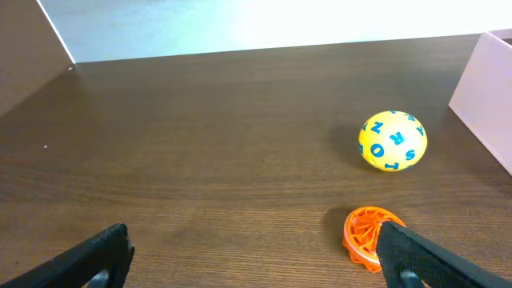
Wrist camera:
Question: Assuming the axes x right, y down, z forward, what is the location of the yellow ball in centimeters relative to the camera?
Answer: (13.2, -1.0, 25.3)

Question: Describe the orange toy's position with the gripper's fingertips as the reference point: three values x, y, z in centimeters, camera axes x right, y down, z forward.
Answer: (9.7, 3.0, 13.2)

